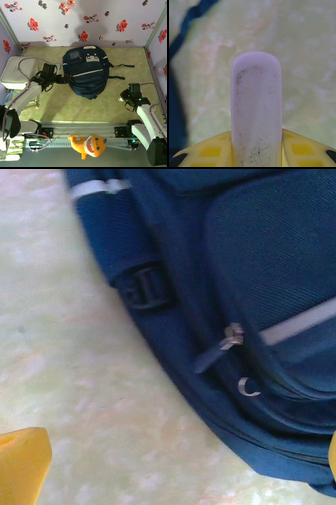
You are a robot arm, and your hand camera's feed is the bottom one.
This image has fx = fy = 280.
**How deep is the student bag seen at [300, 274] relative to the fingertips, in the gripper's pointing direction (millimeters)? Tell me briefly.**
115 millimeters along the approach axis.

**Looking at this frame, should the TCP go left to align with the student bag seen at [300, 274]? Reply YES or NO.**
NO

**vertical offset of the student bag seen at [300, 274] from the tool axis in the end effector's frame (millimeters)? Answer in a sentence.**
Move 19 millimeters up.

